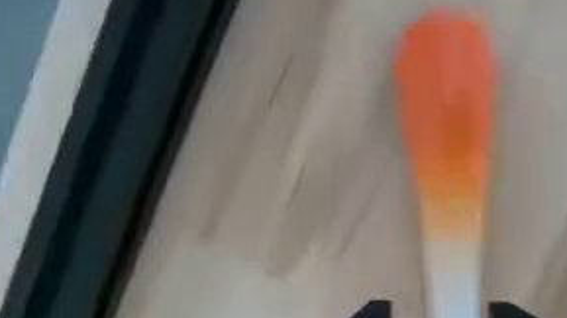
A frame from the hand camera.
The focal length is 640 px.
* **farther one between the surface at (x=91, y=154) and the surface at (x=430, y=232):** the surface at (x=91, y=154)
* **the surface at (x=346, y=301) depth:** 6.2 inches
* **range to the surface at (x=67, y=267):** 6.8 inches
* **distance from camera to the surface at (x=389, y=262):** 6.0 inches
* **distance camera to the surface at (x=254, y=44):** 6.4 inches
